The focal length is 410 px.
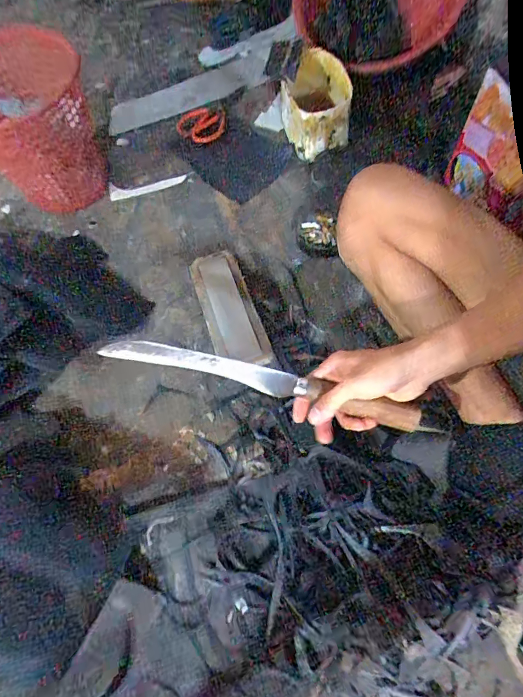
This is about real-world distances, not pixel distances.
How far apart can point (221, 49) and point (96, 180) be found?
43.1 cm

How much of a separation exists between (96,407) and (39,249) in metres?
0.33

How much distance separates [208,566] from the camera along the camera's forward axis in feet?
1.86

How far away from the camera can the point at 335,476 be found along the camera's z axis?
0.56m

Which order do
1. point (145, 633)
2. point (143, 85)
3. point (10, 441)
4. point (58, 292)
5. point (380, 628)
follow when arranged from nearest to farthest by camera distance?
point (380, 628) < point (145, 633) < point (10, 441) < point (58, 292) < point (143, 85)

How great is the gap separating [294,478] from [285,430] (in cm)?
6.9

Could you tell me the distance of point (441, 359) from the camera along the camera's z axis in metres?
0.41

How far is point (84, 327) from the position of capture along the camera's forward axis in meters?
0.70

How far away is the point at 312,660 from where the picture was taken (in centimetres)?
49.9

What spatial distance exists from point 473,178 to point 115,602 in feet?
2.88

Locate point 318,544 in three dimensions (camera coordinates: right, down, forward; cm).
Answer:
(7.5, 25.6, 53.6)

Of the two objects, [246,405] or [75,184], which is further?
[75,184]

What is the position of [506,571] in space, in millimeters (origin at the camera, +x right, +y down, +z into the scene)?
(266, 243, 446)

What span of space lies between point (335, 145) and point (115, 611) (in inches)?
34.74

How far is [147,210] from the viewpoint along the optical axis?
2.995ft

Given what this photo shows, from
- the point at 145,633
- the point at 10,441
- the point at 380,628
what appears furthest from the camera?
the point at 10,441

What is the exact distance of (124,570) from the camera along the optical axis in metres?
0.56

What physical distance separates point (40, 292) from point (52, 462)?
29.4cm

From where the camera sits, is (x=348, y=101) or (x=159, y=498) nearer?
(x=159, y=498)

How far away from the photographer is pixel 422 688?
1.607 feet

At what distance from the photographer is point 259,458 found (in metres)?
0.62

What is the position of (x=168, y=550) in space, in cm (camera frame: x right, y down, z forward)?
(-13.3, 28.7, 58.3)
